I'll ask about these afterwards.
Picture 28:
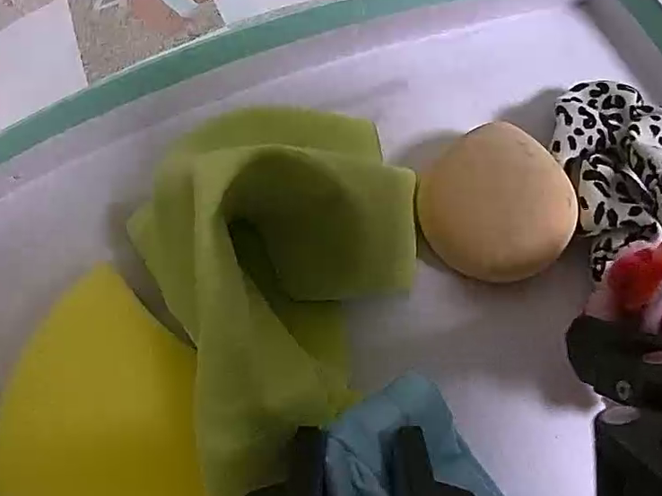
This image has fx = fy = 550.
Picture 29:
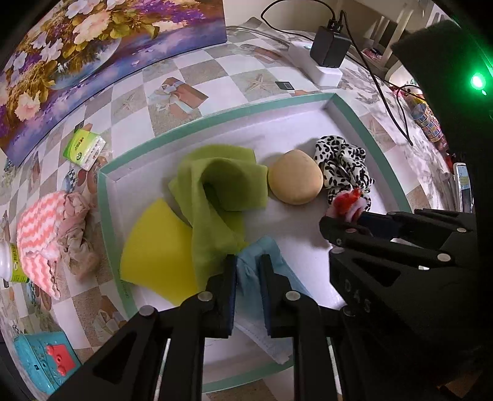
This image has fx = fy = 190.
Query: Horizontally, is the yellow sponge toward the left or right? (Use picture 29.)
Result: left
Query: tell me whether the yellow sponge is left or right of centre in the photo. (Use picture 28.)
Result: left
